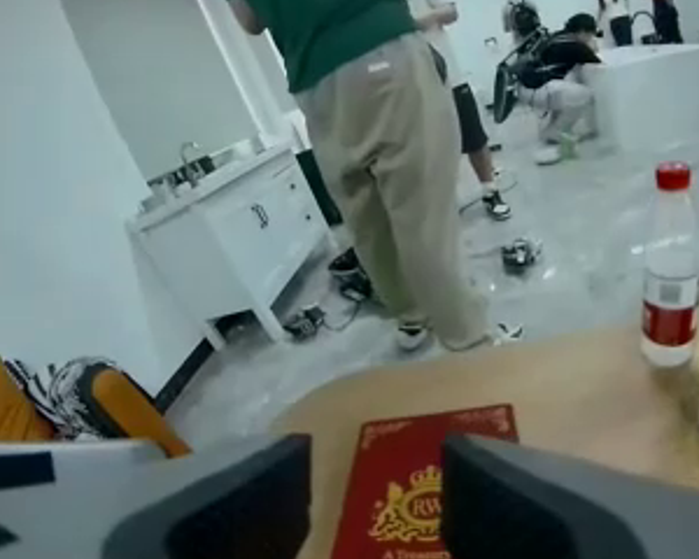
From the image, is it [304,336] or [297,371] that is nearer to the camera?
[297,371]

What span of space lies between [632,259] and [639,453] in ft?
3.72

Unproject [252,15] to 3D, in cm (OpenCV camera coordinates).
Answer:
(-26.5, -69.0, 77.4)

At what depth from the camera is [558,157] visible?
7.037 ft

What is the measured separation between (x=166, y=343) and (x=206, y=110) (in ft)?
5.82

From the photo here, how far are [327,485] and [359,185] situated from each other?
71.0 cm

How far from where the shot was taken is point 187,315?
179.0cm

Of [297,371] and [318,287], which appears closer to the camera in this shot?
[297,371]

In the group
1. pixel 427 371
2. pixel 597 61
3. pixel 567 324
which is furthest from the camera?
pixel 597 61

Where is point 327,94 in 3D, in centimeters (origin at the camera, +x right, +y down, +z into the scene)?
(-5.4, -41.4, 72.7)

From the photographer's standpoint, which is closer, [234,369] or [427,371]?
[427,371]

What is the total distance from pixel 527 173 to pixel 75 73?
8.943ft

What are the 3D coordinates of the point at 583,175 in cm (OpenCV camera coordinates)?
(140.0, -61.6, 179.4)

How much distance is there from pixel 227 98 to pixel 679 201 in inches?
122.18

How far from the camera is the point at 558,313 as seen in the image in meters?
1.03

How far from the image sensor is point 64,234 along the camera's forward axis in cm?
127.1

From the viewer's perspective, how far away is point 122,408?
76.6cm

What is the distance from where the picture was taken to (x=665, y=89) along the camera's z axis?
4.969 ft

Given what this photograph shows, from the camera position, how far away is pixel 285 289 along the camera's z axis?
2102mm

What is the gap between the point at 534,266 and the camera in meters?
1.30

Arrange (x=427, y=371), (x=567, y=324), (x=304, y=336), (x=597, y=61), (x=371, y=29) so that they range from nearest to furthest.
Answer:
(x=427, y=371), (x=371, y=29), (x=567, y=324), (x=304, y=336), (x=597, y=61)

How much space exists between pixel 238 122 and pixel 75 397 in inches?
102.14

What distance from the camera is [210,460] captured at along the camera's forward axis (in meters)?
0.08
